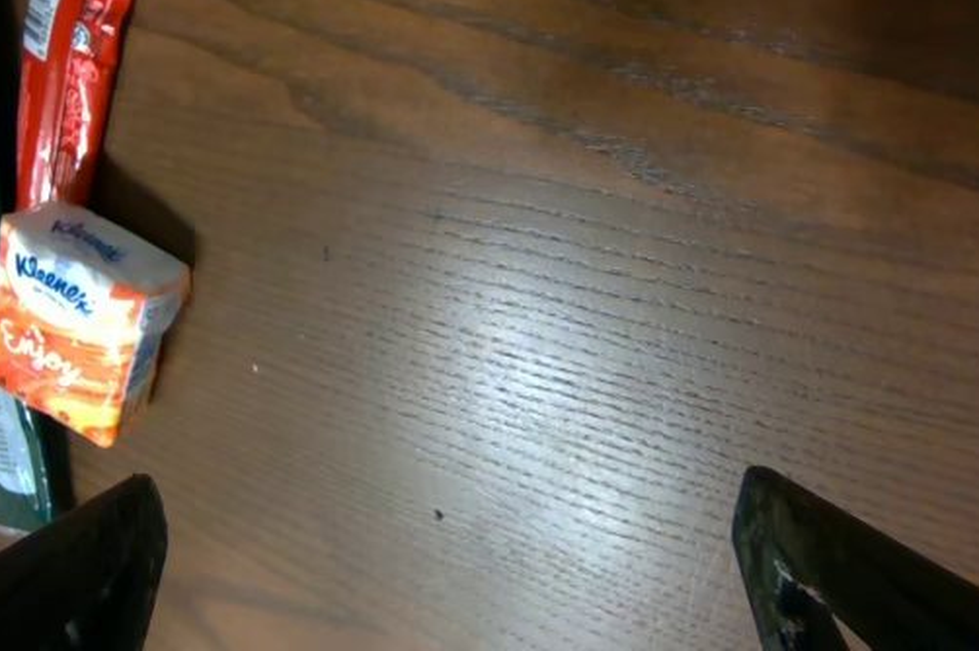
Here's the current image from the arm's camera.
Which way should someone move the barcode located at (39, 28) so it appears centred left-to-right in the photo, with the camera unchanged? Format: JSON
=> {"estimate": "right"}
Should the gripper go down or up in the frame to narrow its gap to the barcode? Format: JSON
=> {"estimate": "up"}
